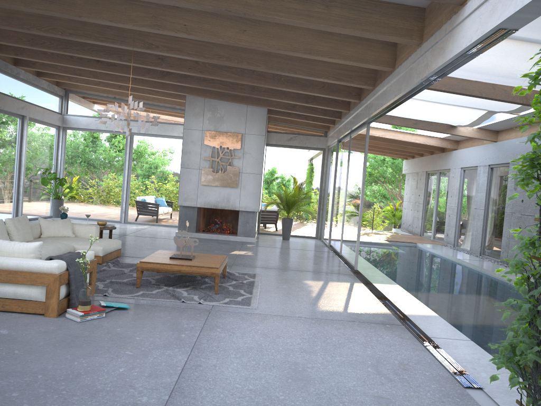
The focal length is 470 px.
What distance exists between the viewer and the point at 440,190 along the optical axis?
641 inches

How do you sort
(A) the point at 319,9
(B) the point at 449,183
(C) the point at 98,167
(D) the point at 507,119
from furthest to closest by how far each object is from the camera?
(B) the point at 449,183, (C) the point at 98,167, (D) the point at 507,119, (A) the point at 319,9

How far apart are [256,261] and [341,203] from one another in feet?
10.4

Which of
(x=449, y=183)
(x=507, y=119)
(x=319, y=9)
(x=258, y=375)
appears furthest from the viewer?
(x=449, y=183)

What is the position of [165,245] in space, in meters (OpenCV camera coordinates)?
(-2.25, 0.90, 9.99)

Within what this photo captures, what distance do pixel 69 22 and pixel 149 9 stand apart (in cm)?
198

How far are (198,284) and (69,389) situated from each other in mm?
3395

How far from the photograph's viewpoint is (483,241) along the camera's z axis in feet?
41.7

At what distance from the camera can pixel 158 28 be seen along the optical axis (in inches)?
249

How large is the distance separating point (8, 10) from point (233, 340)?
21.7ft

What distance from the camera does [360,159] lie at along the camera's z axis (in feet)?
30.0

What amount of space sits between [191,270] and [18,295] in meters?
1.98

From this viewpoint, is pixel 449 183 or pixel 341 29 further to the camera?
pixel 449 183

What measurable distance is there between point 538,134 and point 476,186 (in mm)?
11402

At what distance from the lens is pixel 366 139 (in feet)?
28.3

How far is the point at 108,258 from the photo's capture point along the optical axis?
7.50 metres

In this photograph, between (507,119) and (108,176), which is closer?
(507,119)

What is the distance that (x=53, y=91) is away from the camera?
1299 cm

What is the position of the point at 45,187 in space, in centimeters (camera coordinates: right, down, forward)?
(-636, -42, 1322)

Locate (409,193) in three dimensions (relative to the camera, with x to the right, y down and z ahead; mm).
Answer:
(5807, -386, 19543)

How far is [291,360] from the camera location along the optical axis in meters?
3.87

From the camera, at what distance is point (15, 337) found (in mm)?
3887

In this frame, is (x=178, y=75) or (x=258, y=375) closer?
(x=258, y=375)
